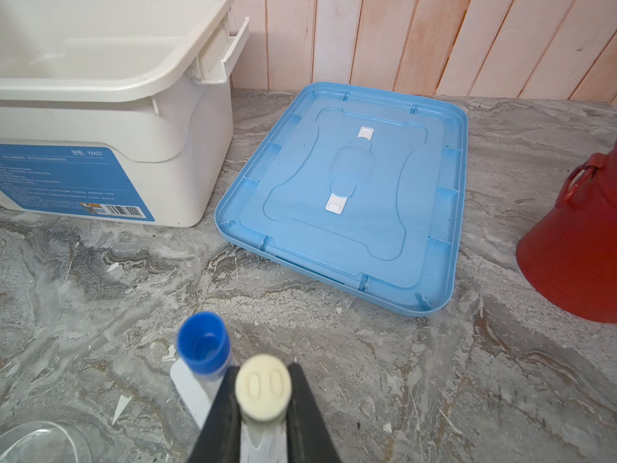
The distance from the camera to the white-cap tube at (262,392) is 74 millimetres.
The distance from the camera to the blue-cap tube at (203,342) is 86 millimetres.
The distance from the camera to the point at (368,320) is 265 millimetres.
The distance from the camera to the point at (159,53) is 337 millimetres.
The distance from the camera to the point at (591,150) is 421 millimetres.
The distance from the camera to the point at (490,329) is 270 millimetres.
